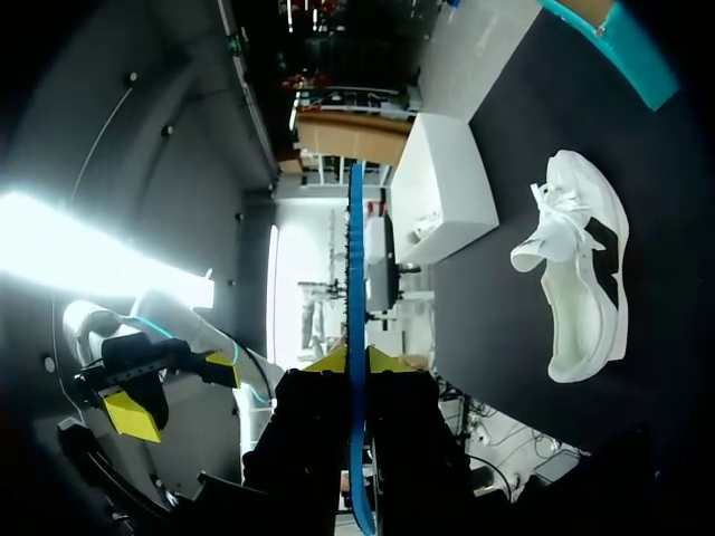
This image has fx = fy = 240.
Q1. The spot at pixel (228,200) — depth?
A1. 3.93 metres

Q2. What is the Euclidean distance between the spot at pixel (304,207) and the spot at pixel (392,280)?
A2. 3.86 metres

Q3. What is the distance between the camera and the spot at pixel (304,207)?
A3. 4.96 metres

